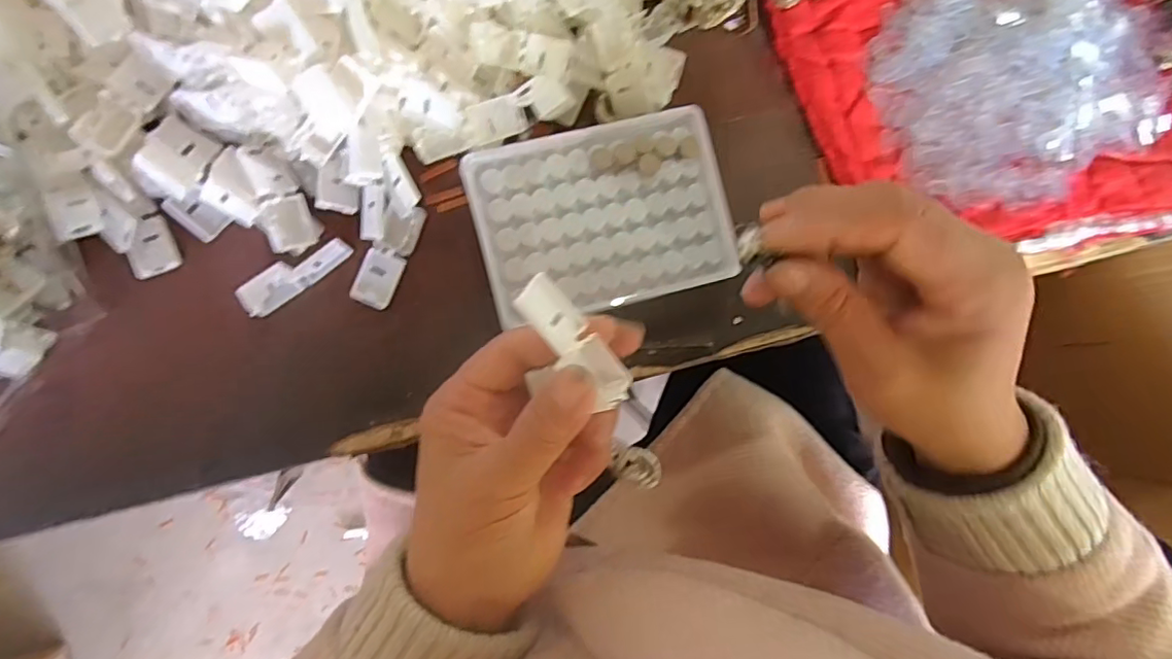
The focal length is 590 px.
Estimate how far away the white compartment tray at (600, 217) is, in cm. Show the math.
Edge pixels: (481, 245), (723, 188)
Real size ≈ 13.1 cm
Size in the image = √((723 − 481)² + (245 − 188)²) = 249 px
Depth = focal length × real size ÷ size in the image = 590 × 13.1 ÷ 249 = 31.0 cm
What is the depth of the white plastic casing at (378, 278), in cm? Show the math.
Edge pixels: (391, 251), (367, 306)
Real size ≈ 3.2 cm
Size in the image = √((391 − 367)² + (306 − 251)²) = 60 px
Depth = focal length × real size ÷ size in the image = 590 × 3.2 ÷ 60 = 31.5 cm
